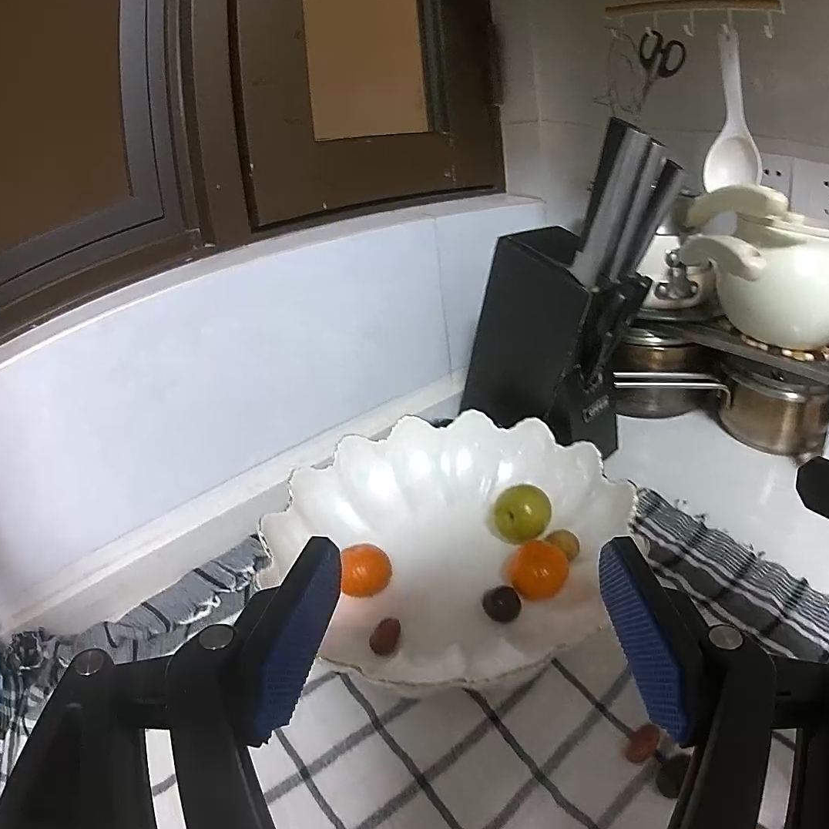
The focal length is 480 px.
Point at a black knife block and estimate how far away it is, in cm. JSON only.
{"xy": [537, 317], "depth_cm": 39.9}
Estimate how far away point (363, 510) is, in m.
0.417
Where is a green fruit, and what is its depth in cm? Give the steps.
Pixel: (524, 508)
Edge pixels: (493, 514), (551, 514)
Size in the image = 551 - 493 = 58 px
Real size ≈ 4.6 cm
Distance from the camera = focal length · real size / size in the image = 480 · 4.6 / 58 = 38.1 cm
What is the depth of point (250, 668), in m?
0.067
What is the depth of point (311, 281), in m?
0.400
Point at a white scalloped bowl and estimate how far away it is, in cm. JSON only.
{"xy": [417, 495], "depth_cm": 43.9}
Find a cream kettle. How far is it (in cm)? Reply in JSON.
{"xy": [781, 275], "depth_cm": 35.5}
